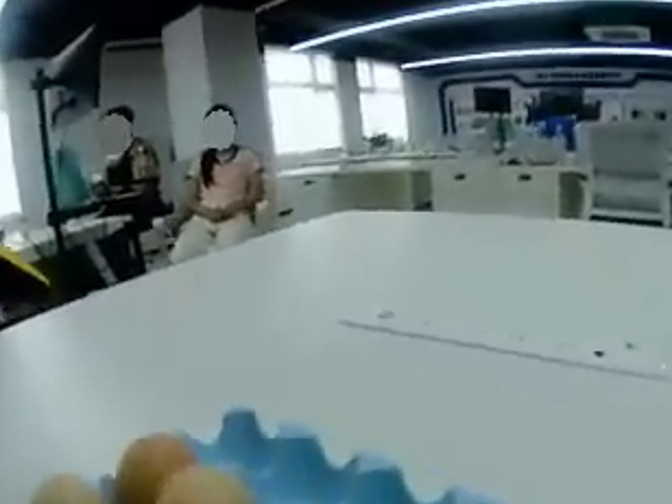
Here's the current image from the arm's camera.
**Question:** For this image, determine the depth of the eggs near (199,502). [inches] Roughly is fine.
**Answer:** 5 in

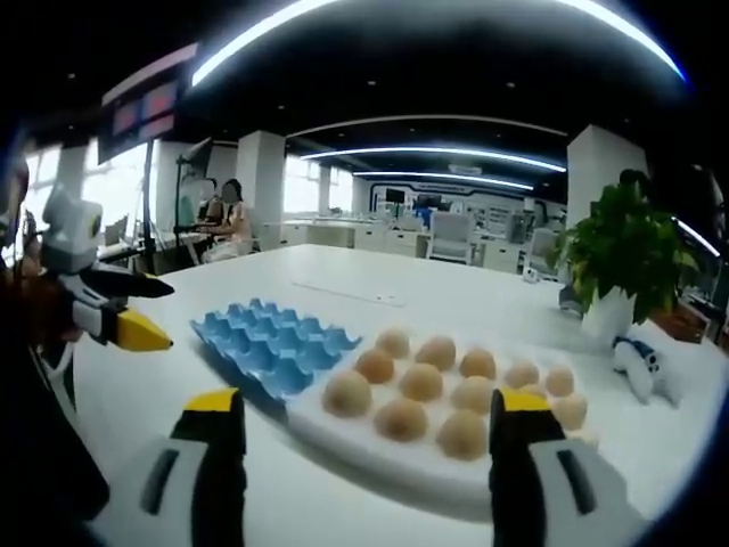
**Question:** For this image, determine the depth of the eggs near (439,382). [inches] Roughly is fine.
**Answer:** 8 in

